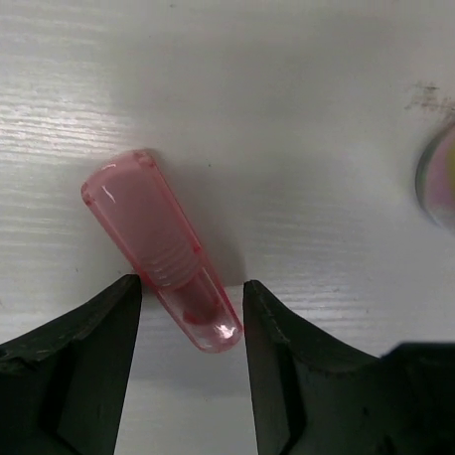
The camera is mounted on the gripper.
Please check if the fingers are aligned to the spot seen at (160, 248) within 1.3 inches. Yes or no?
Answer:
Yes
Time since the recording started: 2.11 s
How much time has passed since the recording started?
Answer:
2.11 s
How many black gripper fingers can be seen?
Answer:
Two fingers
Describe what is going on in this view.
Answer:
A pink, see-through, tube-shaped object lies on a pale surface, near the tips of two black gripper fingers. Part of a rounded object shows at the right edge, with a small dark reddish smudge on the surface near it.
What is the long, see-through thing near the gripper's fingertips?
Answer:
It looks like a pink plastic tube or pen cap.
